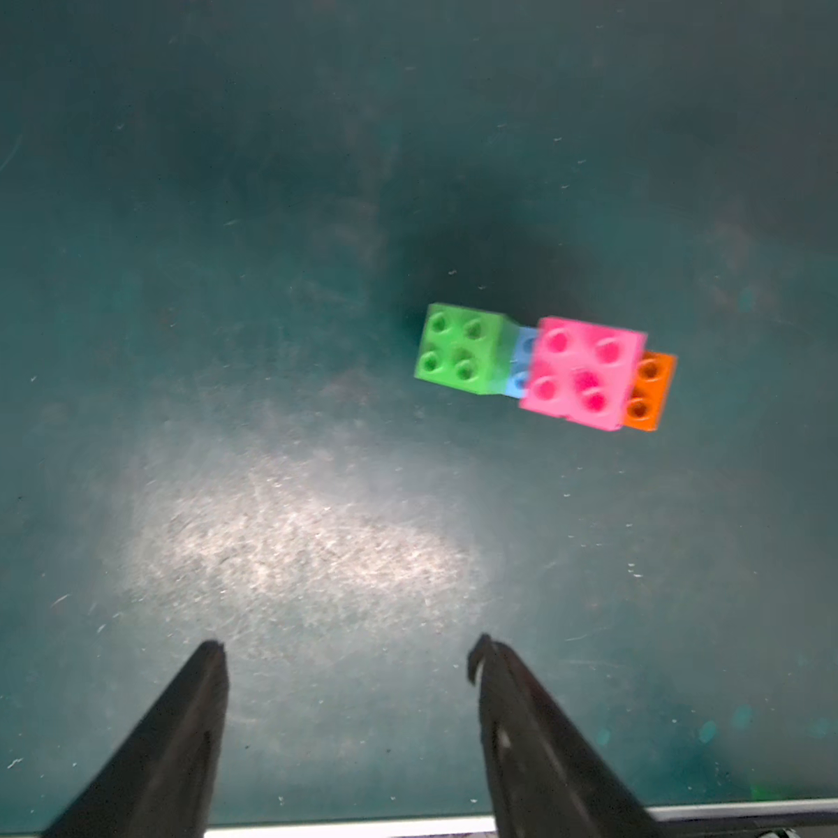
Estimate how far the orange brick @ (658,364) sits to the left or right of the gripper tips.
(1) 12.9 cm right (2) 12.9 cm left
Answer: 1
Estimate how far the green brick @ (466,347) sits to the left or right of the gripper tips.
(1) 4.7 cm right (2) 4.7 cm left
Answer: 1
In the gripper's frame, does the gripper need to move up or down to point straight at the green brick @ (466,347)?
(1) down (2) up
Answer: 2
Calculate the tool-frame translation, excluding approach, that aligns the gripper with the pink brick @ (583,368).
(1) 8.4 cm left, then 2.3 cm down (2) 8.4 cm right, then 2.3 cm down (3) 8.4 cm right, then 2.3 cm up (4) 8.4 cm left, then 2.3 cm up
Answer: 3
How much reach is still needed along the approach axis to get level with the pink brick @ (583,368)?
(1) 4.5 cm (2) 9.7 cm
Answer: 2
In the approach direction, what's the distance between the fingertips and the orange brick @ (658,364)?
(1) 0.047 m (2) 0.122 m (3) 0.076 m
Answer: 2
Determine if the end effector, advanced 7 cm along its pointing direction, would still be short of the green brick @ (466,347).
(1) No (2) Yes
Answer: 2
